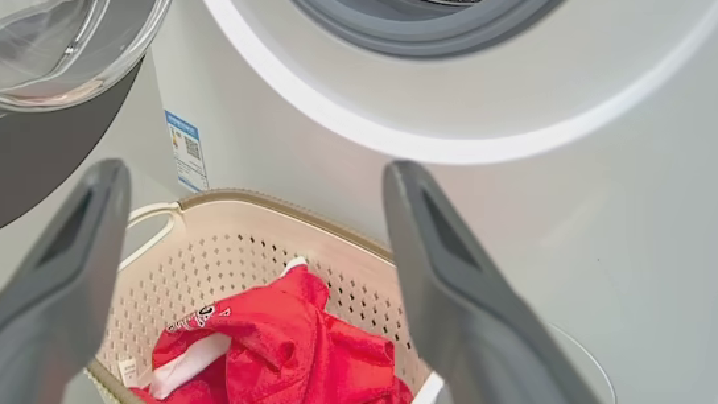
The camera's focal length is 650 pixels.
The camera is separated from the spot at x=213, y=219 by 0.58 metres.
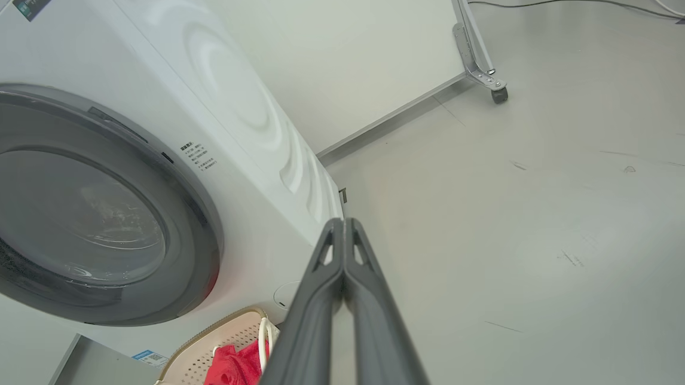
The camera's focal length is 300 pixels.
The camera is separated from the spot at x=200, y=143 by 0.41 metres.
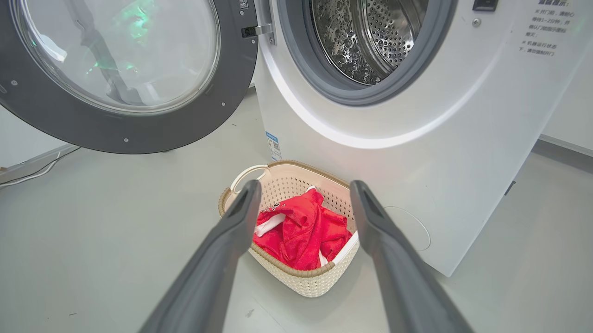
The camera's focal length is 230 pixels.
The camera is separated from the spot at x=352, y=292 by 0.44 metres.
